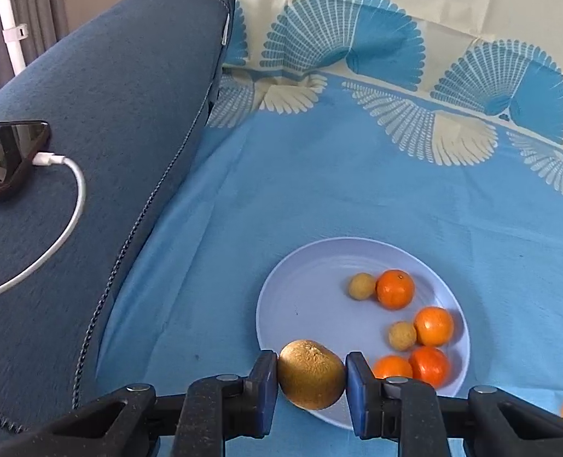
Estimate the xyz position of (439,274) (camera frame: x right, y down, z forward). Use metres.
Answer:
(0.167, 0.048, 0.407)

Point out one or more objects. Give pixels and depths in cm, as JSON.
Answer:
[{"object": "pale blue plate", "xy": [303, 280], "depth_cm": 37.2}, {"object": "backrest", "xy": [489, 7], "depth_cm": 50.4}, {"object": "brown kiwi", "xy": [312, 374], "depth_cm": 12.5}]

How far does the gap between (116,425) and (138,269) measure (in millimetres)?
305

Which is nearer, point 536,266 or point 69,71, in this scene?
point 69,71

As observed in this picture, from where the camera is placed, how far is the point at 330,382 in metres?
0.125

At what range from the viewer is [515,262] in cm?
42.6

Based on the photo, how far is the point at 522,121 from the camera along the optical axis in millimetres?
601

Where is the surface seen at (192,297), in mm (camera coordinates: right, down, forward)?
(-82, 61, 362)

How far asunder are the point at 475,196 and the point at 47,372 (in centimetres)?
50.9

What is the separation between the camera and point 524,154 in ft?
1.874

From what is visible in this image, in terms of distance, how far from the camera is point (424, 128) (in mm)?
561

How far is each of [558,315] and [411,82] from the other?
41.4 centimetres

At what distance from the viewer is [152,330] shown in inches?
13.19

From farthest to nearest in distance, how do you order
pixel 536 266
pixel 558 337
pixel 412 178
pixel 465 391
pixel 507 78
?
pixel 507 78, pixel 412 178, pixel 536 266, pixel 558 337, pixel 465 391

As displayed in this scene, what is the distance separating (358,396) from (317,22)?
22.30 inches

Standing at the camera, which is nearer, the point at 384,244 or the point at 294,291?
the point at 294,291

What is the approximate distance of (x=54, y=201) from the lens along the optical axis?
0.245 meters

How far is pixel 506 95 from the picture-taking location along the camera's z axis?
1.909 ft
